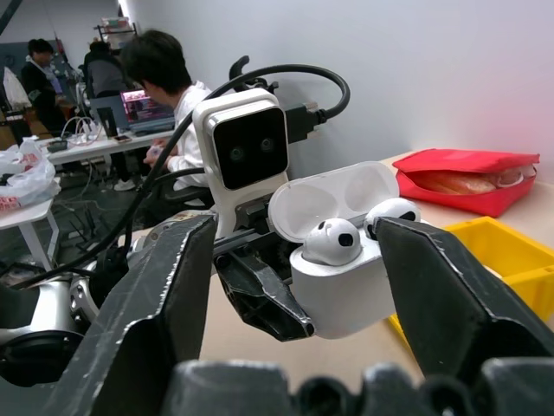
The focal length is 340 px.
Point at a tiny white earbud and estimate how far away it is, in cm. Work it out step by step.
Location: (331, 244)
Edges: (332, 218), (332, 265)
Span in the image = 265 - 218 = 47 px
True span ≈ 1.7 cm
Depth = focal length · true span / span in the image = 340 · 1.7 / 47 = 12.3 cm
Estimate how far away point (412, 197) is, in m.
0.65
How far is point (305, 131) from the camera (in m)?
0.22
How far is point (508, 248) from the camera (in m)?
0.40
